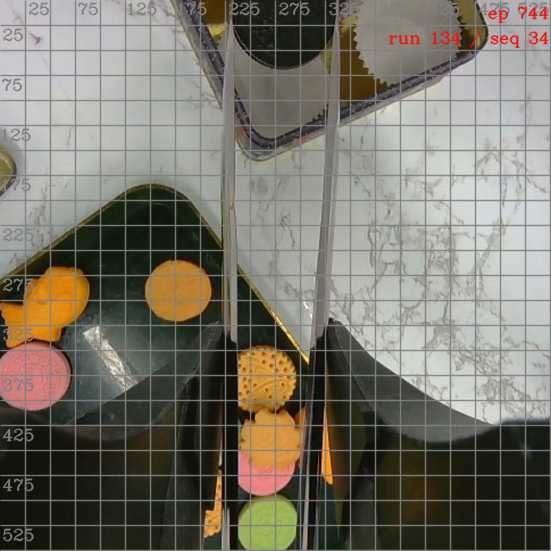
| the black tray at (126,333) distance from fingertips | 7 inches |
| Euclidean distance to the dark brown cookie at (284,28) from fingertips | 5 inches |
